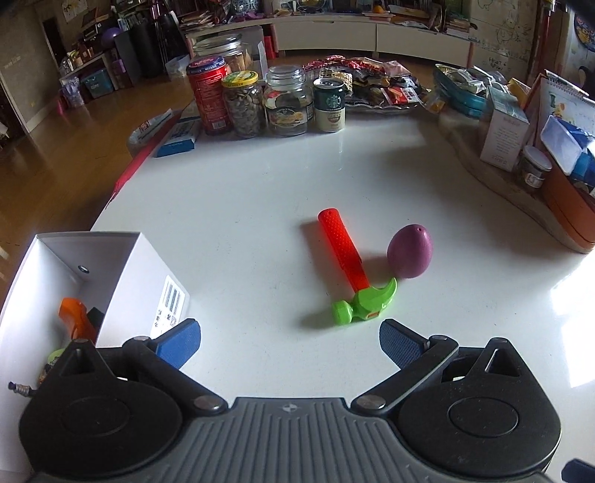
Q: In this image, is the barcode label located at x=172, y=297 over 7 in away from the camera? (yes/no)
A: Yes.
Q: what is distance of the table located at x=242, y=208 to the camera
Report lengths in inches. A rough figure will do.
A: 15 in.
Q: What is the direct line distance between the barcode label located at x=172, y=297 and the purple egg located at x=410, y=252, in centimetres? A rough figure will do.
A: 24 cm.
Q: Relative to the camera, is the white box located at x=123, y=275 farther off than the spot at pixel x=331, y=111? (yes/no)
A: No.
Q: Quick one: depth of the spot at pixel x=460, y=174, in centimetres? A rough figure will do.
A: 38 cm.
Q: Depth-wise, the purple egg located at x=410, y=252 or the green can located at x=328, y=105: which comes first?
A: The purple egg.
